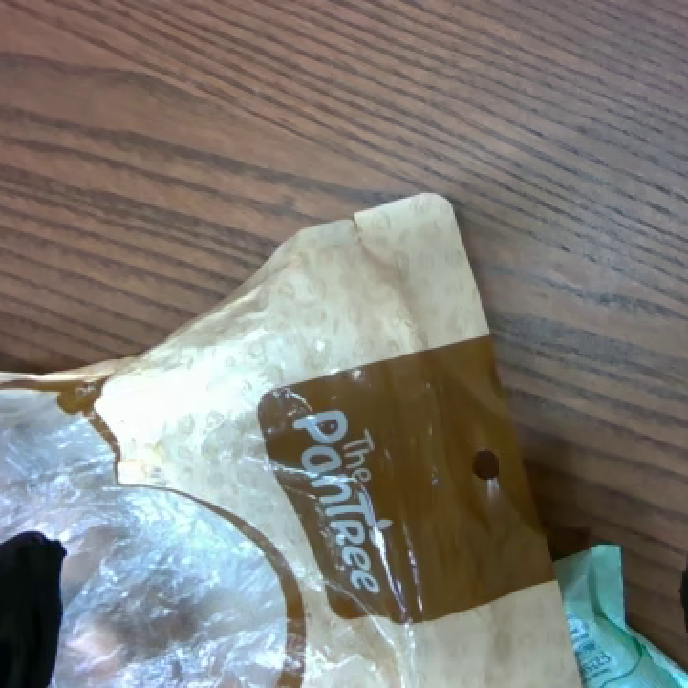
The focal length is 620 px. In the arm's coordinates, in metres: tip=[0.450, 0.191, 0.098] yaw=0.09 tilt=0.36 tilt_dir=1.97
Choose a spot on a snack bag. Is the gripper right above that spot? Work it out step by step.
Snack bag: at (268, 474)
Going straight down, the gripper lands at: (417, 455)
Offset right in the picture ≈ -0.039 m
Offset up in the picture ≈ -0.006 m
Picture right, in the arm's axes = (cos(yaw), sin(yaw)) = (cos(0.09), sin(0.09)) = (0.996, 0.090)
Picture up, in the arm's axes = (-sin(yaw), cos(yaw)) = (-0.090, 0.996)
Move = offset right * picture right + offset up * picture up = -0.039 * (0.996, 0.090) + (-0.006) * (-0.090, 0.996) = (-0.038, -0.009) m
New position = tip + move = (0.450, 0.191) + (-0.038, -0.009) = (0.412, 0.182) m
Length of the move = sqrt((-0.038)^2 + (-0.009)^2) = 0.039 m
Lined up (within 0.02 m)? 0.039 >= 0.02, so no
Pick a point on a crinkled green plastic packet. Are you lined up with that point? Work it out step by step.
Crinkled green plastic packet: at (620, 660)
Going straight down, the gripper lands at: (417, 455)
Offset right in the picture ≈ 0.057 m
Offset up in the picture ≈ -0.062 m
Picture right, in the arm's axes = (cos(yaw), sin(yaw)) = (cos(0.09), sin(0.09)) = (0.996, 0.090)
Picture up, in the arm's axes = (-sin(yaw), cos(yaw)) = (-0.090, 0.996)
Move = offset right * picture right + offset up * picture up = 0.057 * (0.996, 0.090) + (-0.062) * (-0.090, 0.996) = (0.062, -0.057) m
New position = tip + move = (0.450, 0.191) + (0.062, -0.057) = (0.512, 0.134) m
Length of the move = sqrt(0.062^2 + (-0.057)^2) = 0.084 m
Lined up (within 0.02 m)? 0.084 >= 0.02, so no
